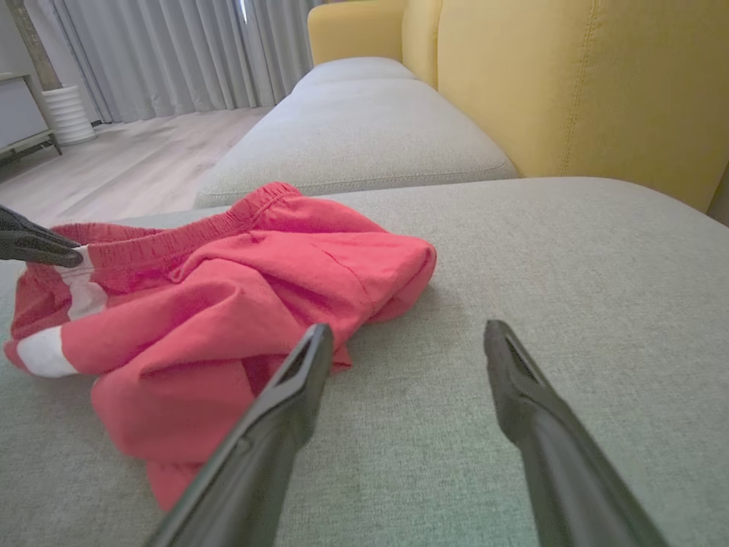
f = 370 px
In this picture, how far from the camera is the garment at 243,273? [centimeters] 17.6cm
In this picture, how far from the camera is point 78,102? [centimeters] 289.8cm
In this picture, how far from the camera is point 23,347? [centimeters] 18.7cm
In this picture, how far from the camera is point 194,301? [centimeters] 16.5cm
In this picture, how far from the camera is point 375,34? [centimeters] 247.6cm
